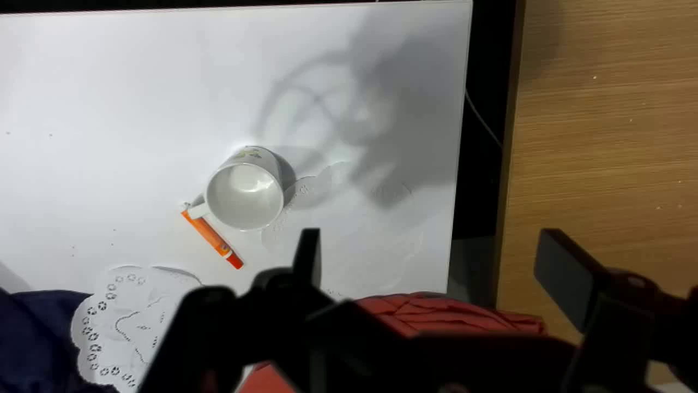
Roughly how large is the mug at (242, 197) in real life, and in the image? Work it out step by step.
Physical size: about 10.9 cm
Edges: (225, 223), (273, 155)
Size in the image = sqrt((273 - 225)^2 + (223 - 155)^2) = 83 px
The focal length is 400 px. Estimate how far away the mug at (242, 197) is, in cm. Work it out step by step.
Distance from the camera = focal length * physical size / size in the image = 400 * 10.9 / 83 = 52.5 cm
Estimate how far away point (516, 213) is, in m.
0.66
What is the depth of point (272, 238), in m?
0.63
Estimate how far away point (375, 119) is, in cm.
56.2
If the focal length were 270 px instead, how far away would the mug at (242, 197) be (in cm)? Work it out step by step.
Distance from the camera = focal length * physical size / size in the image = 270 * 10.9 / 83 = 35.5 cm
